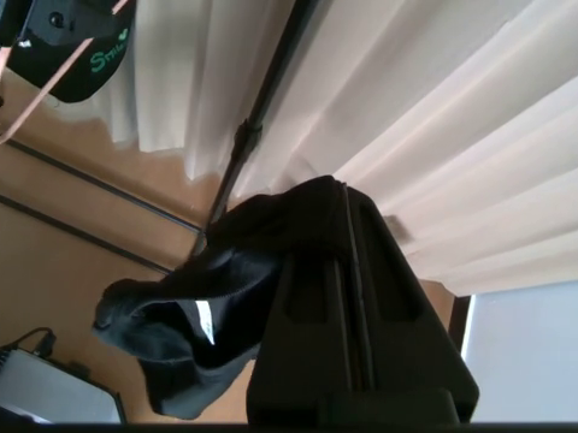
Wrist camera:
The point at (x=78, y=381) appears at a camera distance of 88 centimetres.
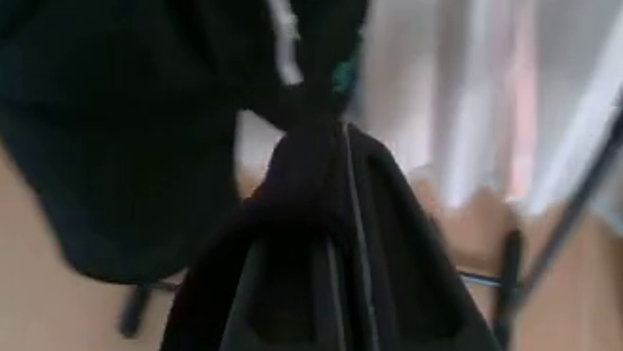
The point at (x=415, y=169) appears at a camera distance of 137 centimetres.
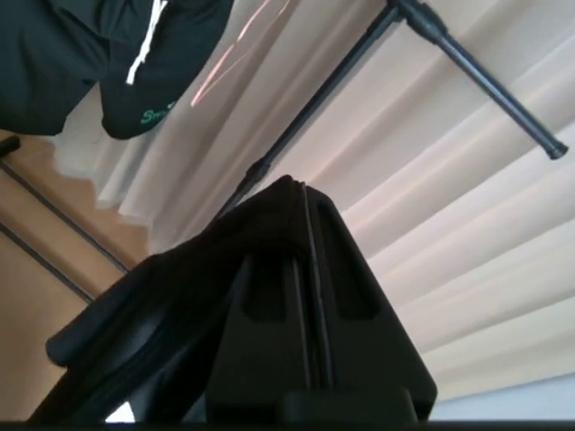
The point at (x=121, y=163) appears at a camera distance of 127 centimetres.
